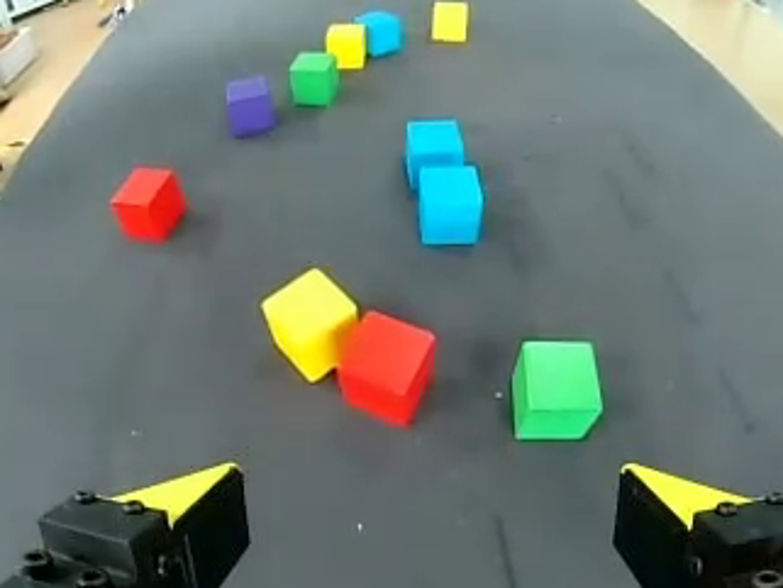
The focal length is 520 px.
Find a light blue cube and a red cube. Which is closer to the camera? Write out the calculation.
Light blue cube: at (447, 189), depth ~ 25.9 cm
Red cube: at (389, 357), depth ~ 19.6 cm
Depths: 19.6 < 25.9
Answer: red cube
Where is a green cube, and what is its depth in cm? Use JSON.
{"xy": [557, 394], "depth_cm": 19.0}
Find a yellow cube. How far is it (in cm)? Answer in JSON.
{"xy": [313, 315], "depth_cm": 20.5}
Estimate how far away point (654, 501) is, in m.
0.09
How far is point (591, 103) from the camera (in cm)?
38.2
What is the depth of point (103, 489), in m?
0.18
